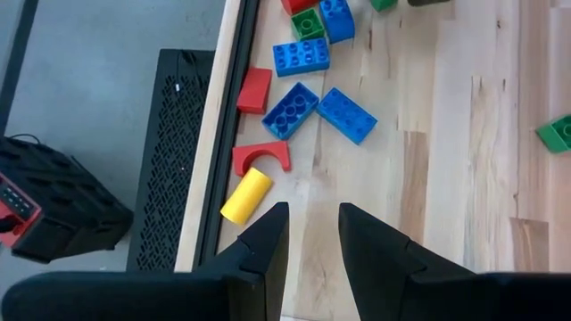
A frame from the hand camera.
The nearer to the camera, of pixel (356, 172) and pixel (69, 92), is pixel (356, 172).
The nearer to the camera, of pixel (400, 278) and pixel (444, 120), is pixel (400, 278).
The nearer to the camera, of pixel (12, 85) and pixel (515, 218), is pixel (515, 218).
From the viewpoint of this photo, pixel (195, 77) is 25.7 inches away.
